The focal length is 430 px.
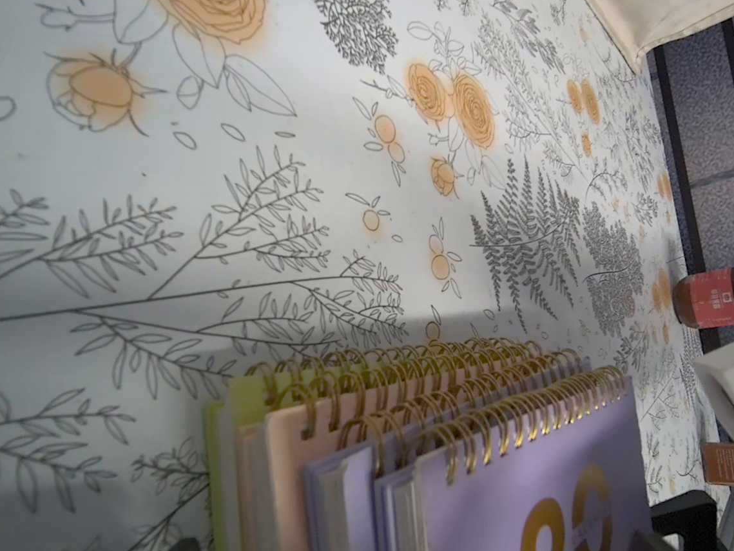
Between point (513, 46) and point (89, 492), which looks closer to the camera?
point (89, 492)

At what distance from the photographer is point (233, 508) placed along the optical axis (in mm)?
110

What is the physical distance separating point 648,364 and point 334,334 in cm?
36.4

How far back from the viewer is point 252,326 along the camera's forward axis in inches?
5.29

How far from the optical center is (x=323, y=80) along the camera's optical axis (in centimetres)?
17.4

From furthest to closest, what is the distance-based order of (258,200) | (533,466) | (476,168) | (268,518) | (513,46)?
1. (513,46)
2. (476,168)
3. (258,200)
4. (533,466)
5. (268,518)

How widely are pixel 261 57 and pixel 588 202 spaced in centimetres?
28.8

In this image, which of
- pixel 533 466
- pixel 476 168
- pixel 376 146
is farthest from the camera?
pixel 476 168

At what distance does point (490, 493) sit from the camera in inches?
4.09

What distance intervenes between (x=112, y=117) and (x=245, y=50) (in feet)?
0.168

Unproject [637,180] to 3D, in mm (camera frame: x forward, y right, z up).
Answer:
(458, 299, 98)

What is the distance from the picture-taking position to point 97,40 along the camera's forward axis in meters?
0.124

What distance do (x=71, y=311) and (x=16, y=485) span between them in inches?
1.38

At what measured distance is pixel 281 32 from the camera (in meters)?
0.165

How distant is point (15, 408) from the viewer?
0.097m

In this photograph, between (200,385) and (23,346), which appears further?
(200,385)

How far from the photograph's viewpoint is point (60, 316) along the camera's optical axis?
0.106m

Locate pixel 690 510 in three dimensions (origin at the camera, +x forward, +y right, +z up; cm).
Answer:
(17.7, 14.8, -10.0)

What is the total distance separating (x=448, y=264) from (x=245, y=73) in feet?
0.360

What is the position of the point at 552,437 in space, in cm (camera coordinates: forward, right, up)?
(12.7, 5.8, -4.8)

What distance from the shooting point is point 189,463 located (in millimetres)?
115

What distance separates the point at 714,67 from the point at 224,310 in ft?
2.508

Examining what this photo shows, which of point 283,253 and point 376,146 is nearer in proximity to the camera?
point 283,253
